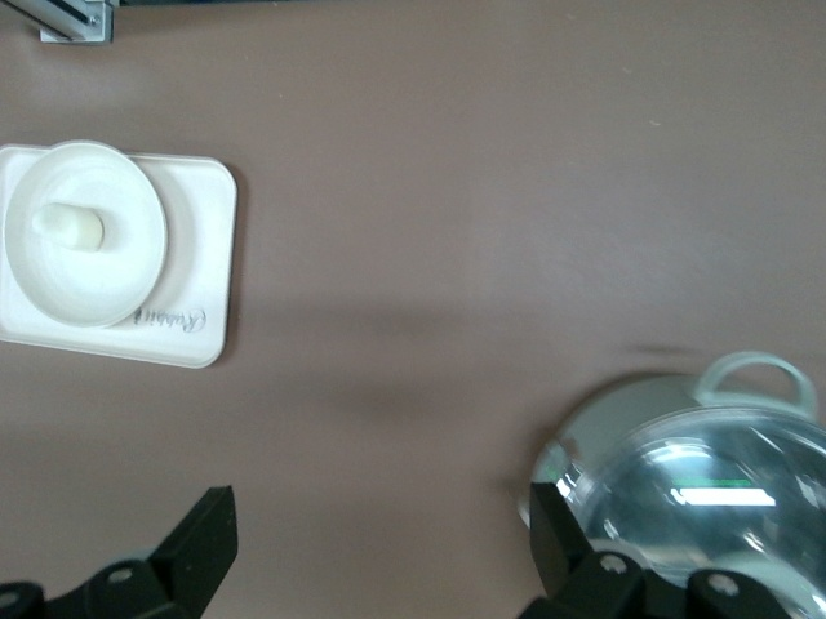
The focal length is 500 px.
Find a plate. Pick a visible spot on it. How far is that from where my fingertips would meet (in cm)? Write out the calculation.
Where the fingertips would meet: pixel (383, 493), depth ≈ 16.4 cm
Plate: pixel (81, 289), depth ≈ 55.9 cm
Ahead = object depth - fingertip depth = 55.9 - 16.4 = 39.5 cm
Right of the fingertips ≈ -36.6 cm
Down from the fingertips ≈ -8.5 cm
Distance = sqrt(ahead^2 + right^2 + down^2) = sqrt(39.5^2 + (-36.6)^2 + (-8.5)^2) = 54.5 cm
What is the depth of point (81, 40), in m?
0.544
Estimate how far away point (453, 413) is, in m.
0.500
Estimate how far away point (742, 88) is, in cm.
44.1
